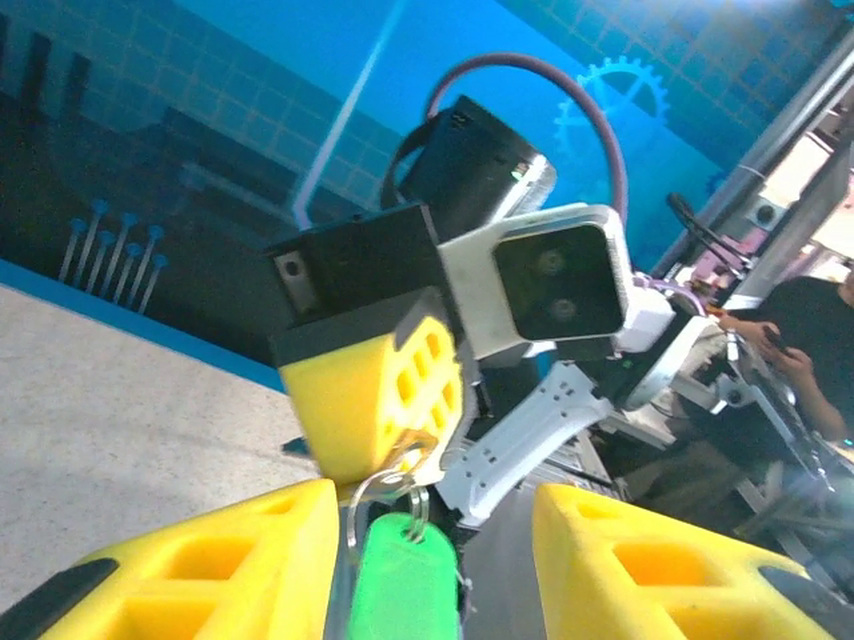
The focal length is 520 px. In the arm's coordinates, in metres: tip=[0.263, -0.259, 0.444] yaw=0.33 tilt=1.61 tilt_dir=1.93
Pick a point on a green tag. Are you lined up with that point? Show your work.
Green tag: pixel (395, 582)
Where the gripper would land if lowered vertically: (357, 610)
Offset right in the picture ~ 0.007 m
Offset up in the picture ~ 0.008 m
Picture right, in the arm's axes = (cos(yaw), sin(yaw)) = (cos(0.33), sin(0.33)) = (0.946, 0.324)
Picture up, in the arm's axes = (-sin(yaw), cos(yaw)) = (-0.324, 0.946)
Move = offset right * picture right + offset up * picture up = 0.007 * (0.946, 0.324) + 0.008 * (-0.324, 0.946) = (0.004, 0.010) m
Goal = tip + move = (0.263, -0.259) + (0.004, 0.010) = (0.267, -0.249) m
Length of the move = sqrt(0.004**2 + 0.010**2) = 0.011 m
Lined up (within 0.02 m)? 0.011 < 0.02, so yes
